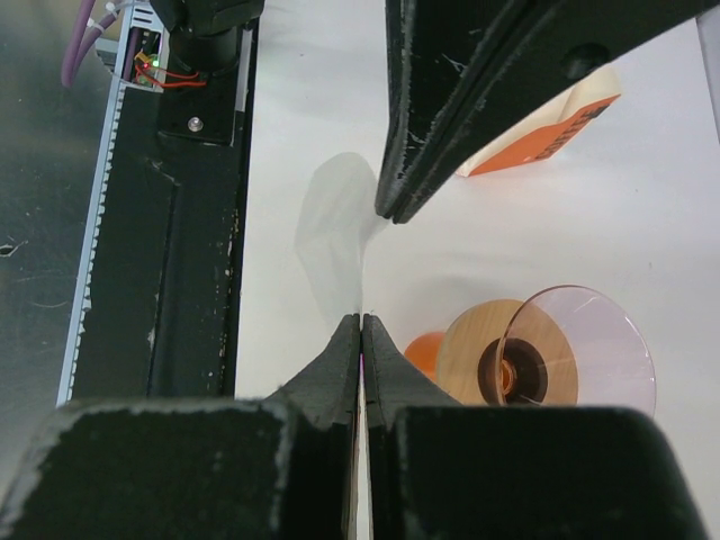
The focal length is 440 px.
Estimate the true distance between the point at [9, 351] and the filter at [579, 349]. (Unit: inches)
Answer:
18.2 in
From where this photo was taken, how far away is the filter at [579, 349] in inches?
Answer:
13.3 in
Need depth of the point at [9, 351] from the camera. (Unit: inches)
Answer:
14.2 in
